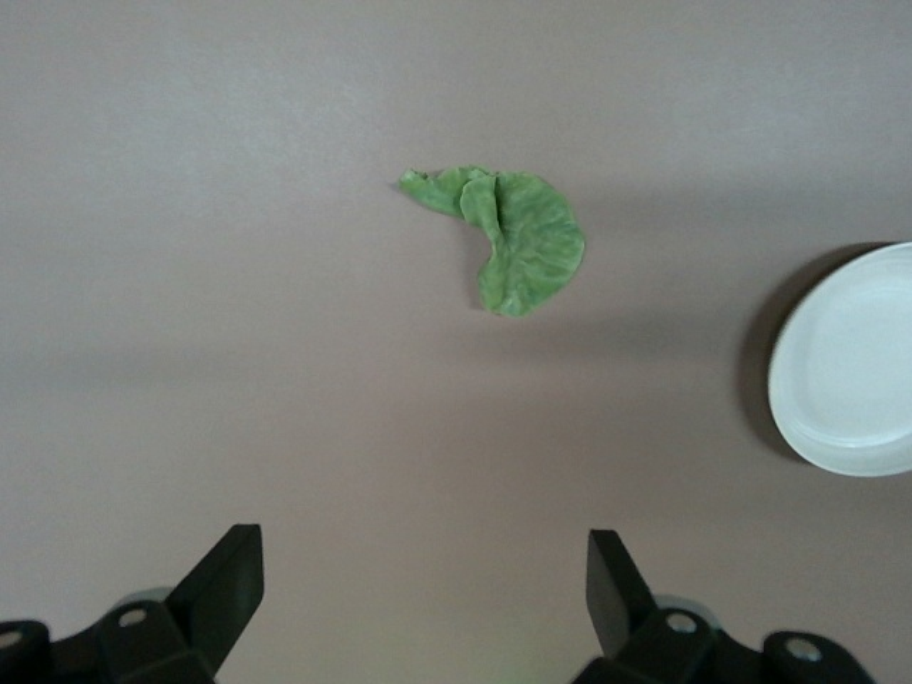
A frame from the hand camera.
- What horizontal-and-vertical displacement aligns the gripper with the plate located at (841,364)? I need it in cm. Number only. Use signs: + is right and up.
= [32.3, 2.4]
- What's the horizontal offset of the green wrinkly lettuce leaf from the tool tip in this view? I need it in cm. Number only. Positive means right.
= 6.1
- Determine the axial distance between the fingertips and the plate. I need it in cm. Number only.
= 28.9
